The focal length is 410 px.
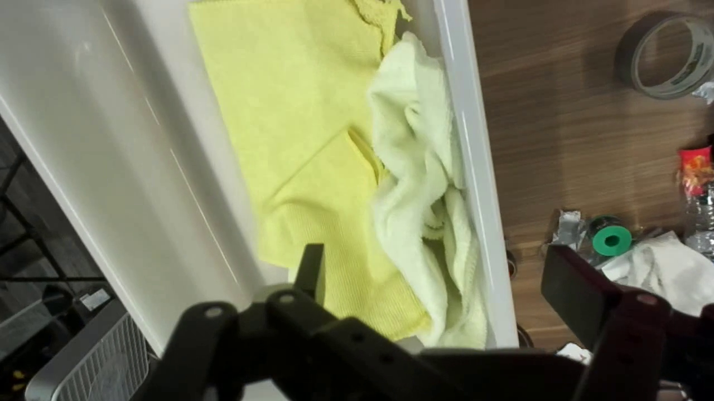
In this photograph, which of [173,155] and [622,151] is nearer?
[173,155]

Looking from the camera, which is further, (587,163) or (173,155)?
(587,163)

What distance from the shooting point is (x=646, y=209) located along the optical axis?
0.582 metres

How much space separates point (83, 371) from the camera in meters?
1.690

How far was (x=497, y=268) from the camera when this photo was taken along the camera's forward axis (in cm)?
24.0

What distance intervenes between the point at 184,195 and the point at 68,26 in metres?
0.141

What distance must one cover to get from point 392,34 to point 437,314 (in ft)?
0.579

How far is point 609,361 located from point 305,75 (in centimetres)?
24.9

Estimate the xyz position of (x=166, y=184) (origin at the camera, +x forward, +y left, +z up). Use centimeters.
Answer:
(33.2, 15.6, 1.5)

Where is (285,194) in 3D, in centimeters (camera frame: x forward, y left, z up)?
(32.1, 5.7, 0.7)

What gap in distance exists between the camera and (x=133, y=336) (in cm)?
205.7

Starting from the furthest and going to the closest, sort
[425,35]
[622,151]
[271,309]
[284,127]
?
[622,151]
[284,127]
[425,35]
[271,309]

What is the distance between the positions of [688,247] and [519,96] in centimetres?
29.0

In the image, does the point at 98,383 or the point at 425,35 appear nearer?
the point at 425,35

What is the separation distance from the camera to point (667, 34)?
471 mm

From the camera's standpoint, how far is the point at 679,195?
56.4 cm

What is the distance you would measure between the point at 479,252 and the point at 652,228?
0.497m

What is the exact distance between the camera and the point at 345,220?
0.308 m

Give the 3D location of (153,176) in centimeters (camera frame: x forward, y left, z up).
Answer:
(32.3, 16.1, 2.1)

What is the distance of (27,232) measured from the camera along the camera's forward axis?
1814mm

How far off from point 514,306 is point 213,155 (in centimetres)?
57.4

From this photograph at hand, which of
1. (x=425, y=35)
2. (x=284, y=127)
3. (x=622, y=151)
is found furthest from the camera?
(x=622, y=151)

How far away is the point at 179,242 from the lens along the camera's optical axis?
13.40 inches
